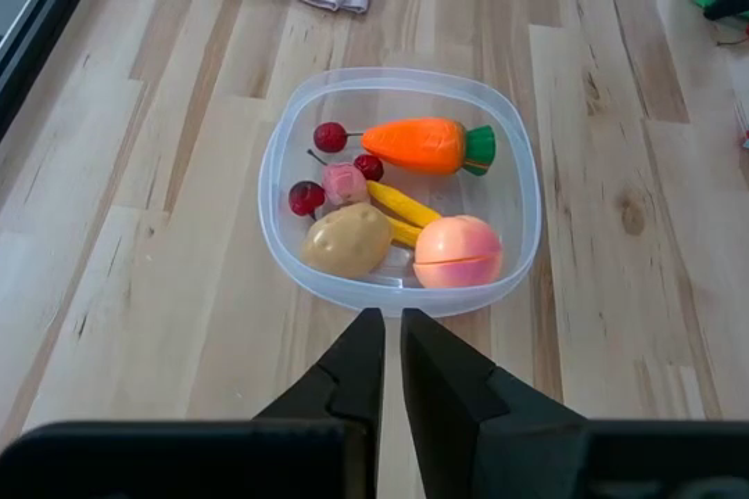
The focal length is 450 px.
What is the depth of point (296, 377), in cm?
27.2
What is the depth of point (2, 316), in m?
0.276
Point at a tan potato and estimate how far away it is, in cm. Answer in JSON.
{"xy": [347, 241], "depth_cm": 27.2}
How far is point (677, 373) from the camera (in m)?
0.288
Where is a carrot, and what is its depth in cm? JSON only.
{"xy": [427, 144], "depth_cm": 30.3}
